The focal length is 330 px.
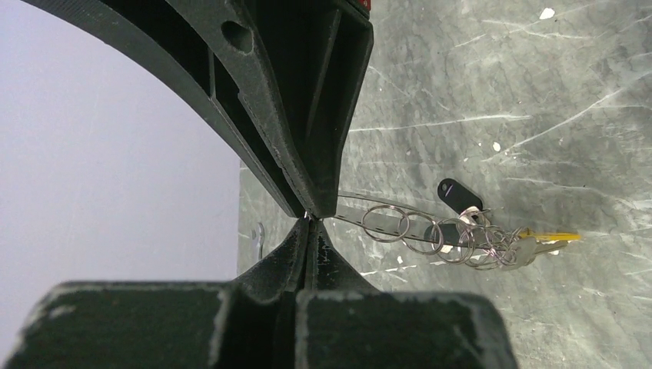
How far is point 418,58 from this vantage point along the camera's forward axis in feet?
1.17

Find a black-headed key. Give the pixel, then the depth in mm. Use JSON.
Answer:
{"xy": [458, 194], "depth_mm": 291}

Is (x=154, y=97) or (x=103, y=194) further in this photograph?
(x=154, y=97)

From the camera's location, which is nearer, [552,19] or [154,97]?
[552,19]

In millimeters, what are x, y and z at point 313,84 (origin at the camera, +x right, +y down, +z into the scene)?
(-4, -37, 121)

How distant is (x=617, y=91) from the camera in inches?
8.32

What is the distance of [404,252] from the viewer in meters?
0.34

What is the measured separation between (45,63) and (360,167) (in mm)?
622

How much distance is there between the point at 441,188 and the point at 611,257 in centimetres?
13.3

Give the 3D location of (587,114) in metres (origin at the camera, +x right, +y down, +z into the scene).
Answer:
(0.178, -0.049, 0.222)

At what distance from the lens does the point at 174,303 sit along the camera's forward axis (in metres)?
0.03

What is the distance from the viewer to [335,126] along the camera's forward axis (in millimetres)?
139

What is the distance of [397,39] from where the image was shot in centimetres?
39.0

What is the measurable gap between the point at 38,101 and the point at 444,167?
2.256 feet

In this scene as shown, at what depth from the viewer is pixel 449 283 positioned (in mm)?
289

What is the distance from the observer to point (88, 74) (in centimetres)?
64.0

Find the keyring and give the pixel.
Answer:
[415, 231]

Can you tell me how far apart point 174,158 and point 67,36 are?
30.4cm

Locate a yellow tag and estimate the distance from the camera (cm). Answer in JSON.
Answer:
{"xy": [555, 236], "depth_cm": 22.3}

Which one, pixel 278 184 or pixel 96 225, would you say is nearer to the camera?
pixel 278 184
